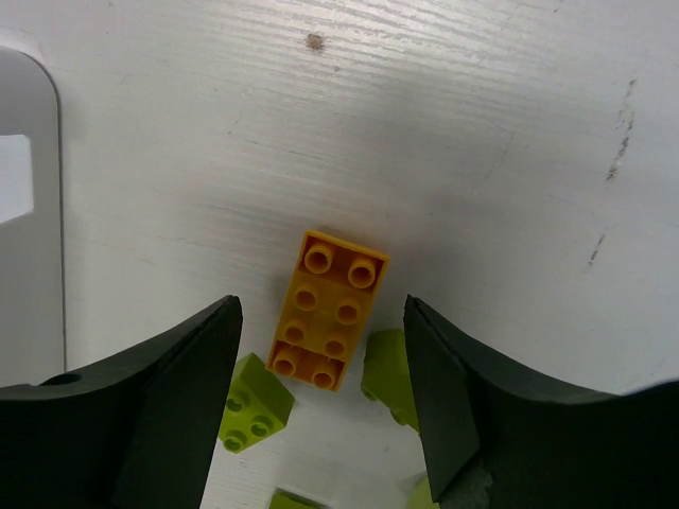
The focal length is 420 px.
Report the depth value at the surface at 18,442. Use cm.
5.0
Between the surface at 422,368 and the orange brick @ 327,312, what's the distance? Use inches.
1.9
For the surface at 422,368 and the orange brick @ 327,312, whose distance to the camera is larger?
orange brick @ 327,312
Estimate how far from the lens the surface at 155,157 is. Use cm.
16.2
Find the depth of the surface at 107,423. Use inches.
2.5
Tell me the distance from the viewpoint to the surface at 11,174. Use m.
0.148
